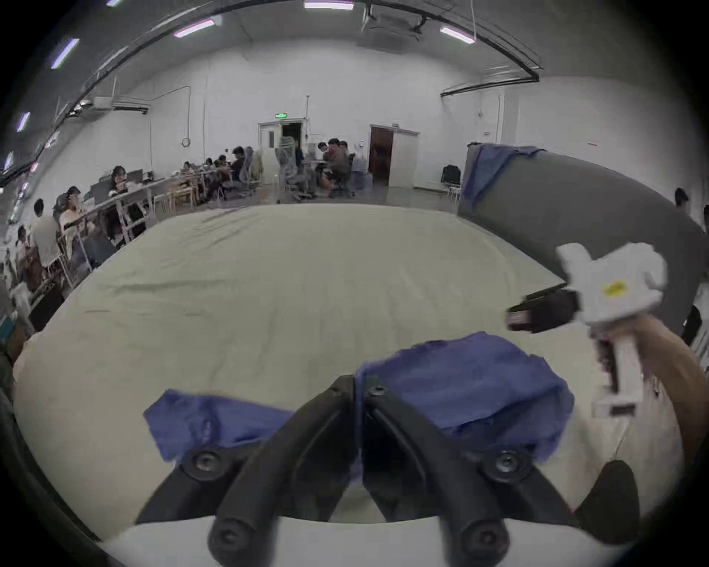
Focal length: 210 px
> Tell me how far into the scene the point at column 485, row 123 sits, measured from the camera. Reply in plain English.
Around 17.2 feet.
> For the log: distance between the point at column 381, row 167 and the point at column 222, row 165? Reply in plain English.
That's roughly 16.1 feet.
> Estimate depth: the point at column 441, row 320. Reply in plain English.
1.2 feet, roughly.
> Is the point at column 240, row 126 less than 30 feet from the camera? (Y/N)
Y.
> How far away does the point at column 222, row 165 sit from the point where this was shot? Reply in plain English.
12.6 feet.
> Let me know the depth of the point at column 477, row 169. Reply in plain English.
Approximately 3.3 feet.
> What's the z-distance of the point at column 484, row 289 from the camera? Reply in plain English.
Depth: 1.6 feet.
